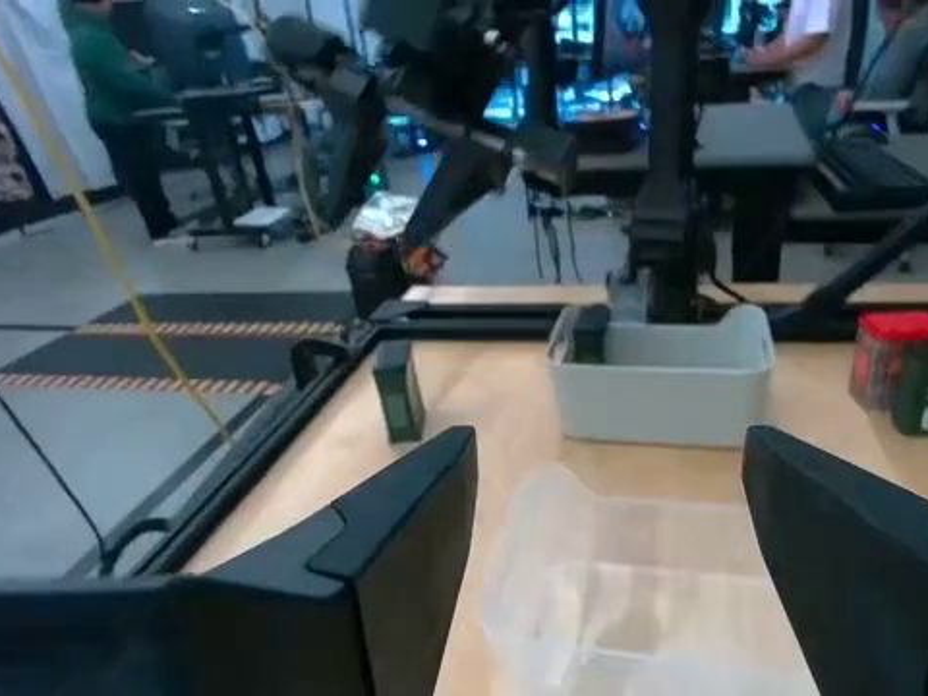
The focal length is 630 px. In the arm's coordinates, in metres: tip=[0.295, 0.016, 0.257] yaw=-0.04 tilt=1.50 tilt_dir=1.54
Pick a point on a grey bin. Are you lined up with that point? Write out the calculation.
Grey bin: at (675, 393)
Spot straight below the gripper: below the picture
Offset right in the picture ≈ 0.079 m
Offset up in the picture ≈ 0.371 m
Picture right, in the arm's axes = (cos(yaw), sin(yaw)) = (cos(-0.04), sin(-0.04)) = (0.999, -0.040)
Picture up, in the arm's axes = (-sin(yaw), cos(yaw)) = (0.040, 0.999)
Move = offset right * picture right + offset up * picture up = 0.079 * (0.999, -0.040) + 0.371 * (0.040, 0.999) = (0.094, 0.367) m
Goal = tip + move = (0.295, 0.016) + (0.094, 0.367) = (0.389, 0.383) m
Distance to move = sqrt(0.094^2 + 0.367^2) = 0.379 m
Lined up (within 0.02 m)? 0.379 >= 0.02, so no
